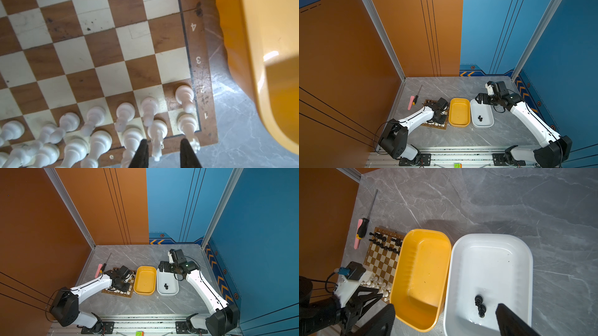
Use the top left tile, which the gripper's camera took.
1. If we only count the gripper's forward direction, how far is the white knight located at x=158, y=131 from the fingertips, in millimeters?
26
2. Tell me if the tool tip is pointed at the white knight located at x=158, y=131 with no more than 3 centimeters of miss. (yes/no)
yes
